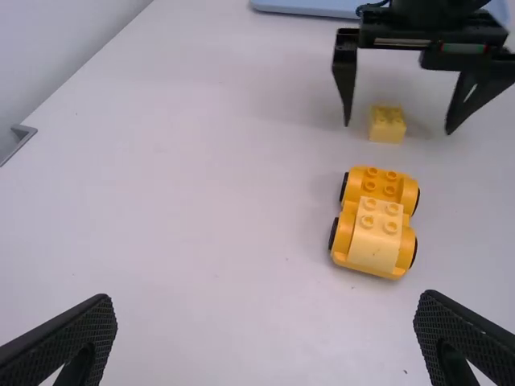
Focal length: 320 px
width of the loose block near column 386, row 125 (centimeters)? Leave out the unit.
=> 3.4
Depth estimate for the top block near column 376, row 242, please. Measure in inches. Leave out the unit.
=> 8.5
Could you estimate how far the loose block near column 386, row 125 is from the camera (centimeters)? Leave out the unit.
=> 30.9
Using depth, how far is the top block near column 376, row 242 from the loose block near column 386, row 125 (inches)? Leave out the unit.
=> 5.7
